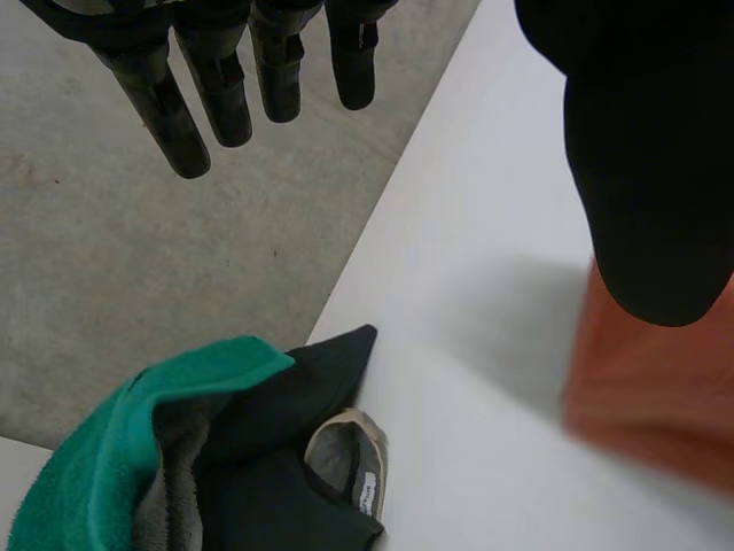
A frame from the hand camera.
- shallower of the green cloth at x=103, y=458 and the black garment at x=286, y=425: The green cloth.
